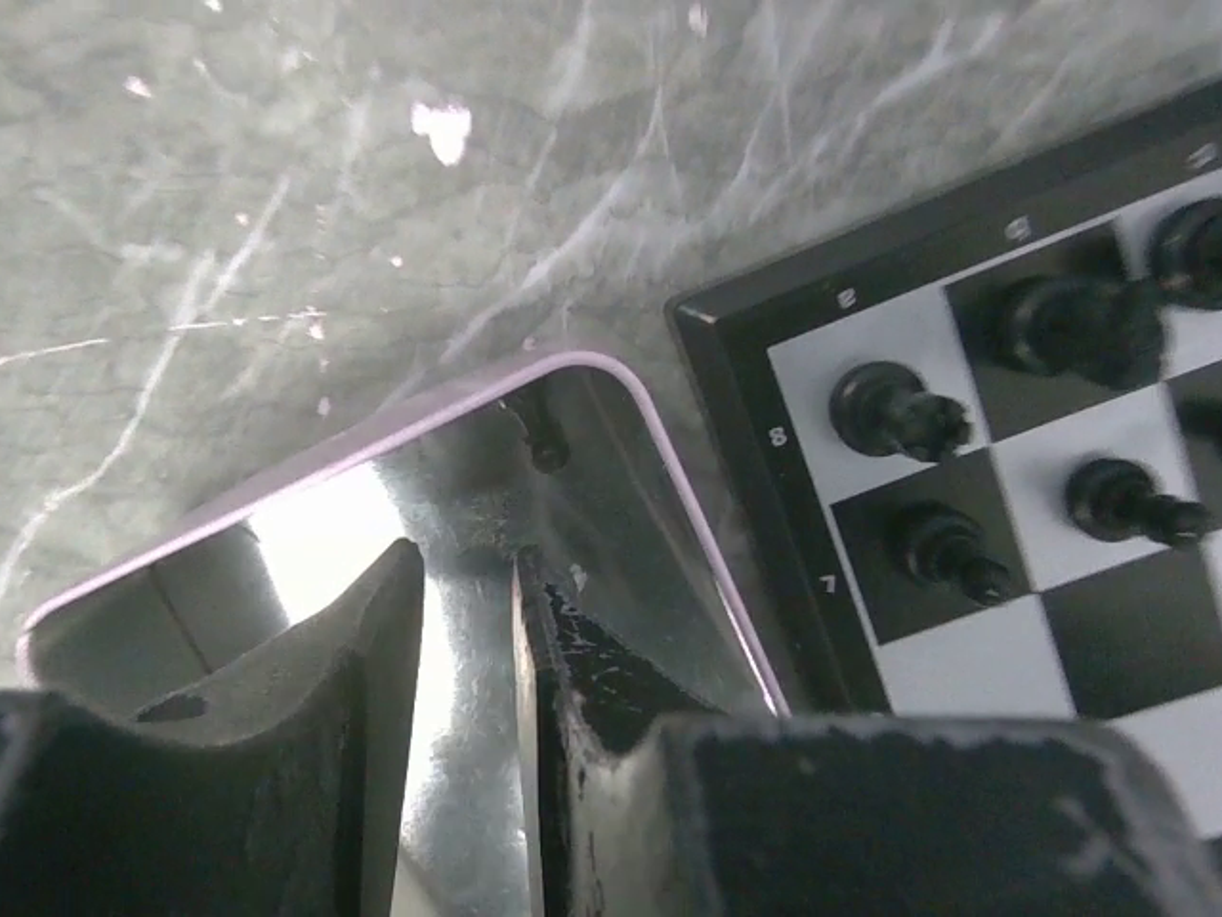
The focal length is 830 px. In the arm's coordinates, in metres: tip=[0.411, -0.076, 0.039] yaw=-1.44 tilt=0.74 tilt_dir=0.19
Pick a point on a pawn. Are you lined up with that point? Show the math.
Pawn: at (1117, 505)
Where the gripper would land if lowered vertically: (477, 529)
Error right in the picture ≈ 0.118 m
Error up in the picture ≈ 0.011 m
Picture right, in the arm's axes = (cos(yaw), sin(yaw)) = (cos(-1.44), sin(-1.44)) = (0.130, -0.991)
Picture up, in the arm's axes = (-sin(yaw), cos(yaw)) = (0.991, 0.130)
Move = error right × picture right + error up × picture up = 0.118 × (0.130, -0.991) + 0.011 × (0.991, 0.130) = (0.026, -0.116) m
Target = tip + move = (0.411, -0.076) + (0.026, -0.116) = (0.437, -0.192) m
Length of the move = √(0.026² + (-0.116)²) = 0.119 m
Lined up (within 0.02 m)? 0.119 ≥ 0.02, so no
